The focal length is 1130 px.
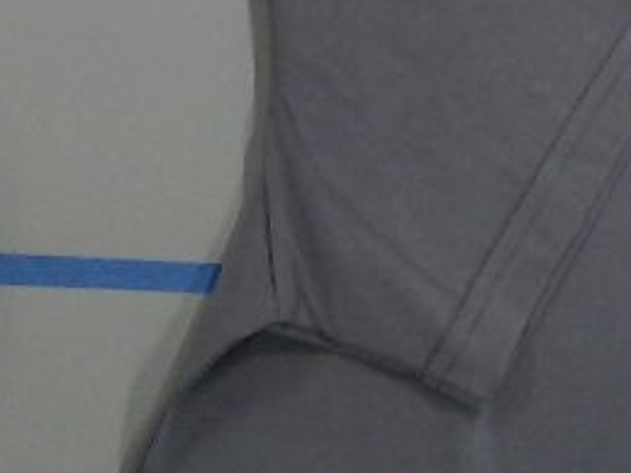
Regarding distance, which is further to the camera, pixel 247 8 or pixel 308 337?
pixel 247 8

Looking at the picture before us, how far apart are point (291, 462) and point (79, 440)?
0.064 metres

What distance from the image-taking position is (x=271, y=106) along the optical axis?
1.250 feet

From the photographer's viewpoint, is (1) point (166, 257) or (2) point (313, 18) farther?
(2) point (313, 18)

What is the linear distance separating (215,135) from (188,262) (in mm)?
44

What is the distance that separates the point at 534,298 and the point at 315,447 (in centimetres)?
9.0

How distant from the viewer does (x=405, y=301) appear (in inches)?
14.65

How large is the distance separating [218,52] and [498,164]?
0.341 feet

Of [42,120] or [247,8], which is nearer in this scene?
[42,120]

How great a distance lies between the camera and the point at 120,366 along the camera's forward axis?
1.153ft

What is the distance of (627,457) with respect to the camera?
1.230 feet

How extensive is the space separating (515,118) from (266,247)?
0.333 feet

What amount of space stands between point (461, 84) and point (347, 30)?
0.045 metres

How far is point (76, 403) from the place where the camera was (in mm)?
346

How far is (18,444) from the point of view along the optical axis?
0.340 metres

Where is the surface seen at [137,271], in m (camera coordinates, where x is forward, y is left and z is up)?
(0.360, 0.056, -0.011)

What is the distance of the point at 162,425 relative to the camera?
34.5cm

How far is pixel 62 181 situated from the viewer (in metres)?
0.362

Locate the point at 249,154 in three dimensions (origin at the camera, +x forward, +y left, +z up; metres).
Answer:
(0.377, 0.022, 0.027)

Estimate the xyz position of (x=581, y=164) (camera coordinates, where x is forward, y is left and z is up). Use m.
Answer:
(0.398, -0.094, 0.025)

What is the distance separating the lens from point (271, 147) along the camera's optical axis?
37.6cm
